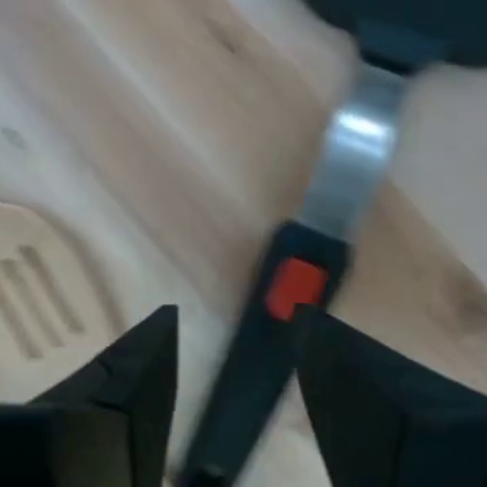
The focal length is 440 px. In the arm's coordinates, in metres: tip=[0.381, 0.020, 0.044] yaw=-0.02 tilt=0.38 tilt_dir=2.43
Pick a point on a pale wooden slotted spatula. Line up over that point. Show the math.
Pale wooden slotted spatula: pixel (27, 287)
Going straight down, the gripper lands at: (260, 296)
Error right in the picture: about -0.102 m
Error up in the picture: about -0.006 m (measured in the arm's xy plane; from this camera angle, the point appears above the landing spot)
Picture right, in the arm's axes = (cos(yaw), sin(yaw)) = (cos(-0.02), sin(-0.02)) = (1.000, -0.020)
Picture up, in the arm's axes = (-sin(yaw), cos(yaw)) = (0.020, 1.000)
Move = error right * picture right + error up * picture up = -0.102 * (1.000, -0.020) + (-0.006) * (0.020, 1.000) = (-0.102, -0.004) m
Target = tip + move = (0.381, 0.020) + (-0.102, -0.004) = (0.279, 0.016) m
Length of the move = sqrt((-0.102)^2 + (-0.004)^2) = 0.102 m
Lined up before moving (within 0.02 m)? 0.102 >= 0.02, so no
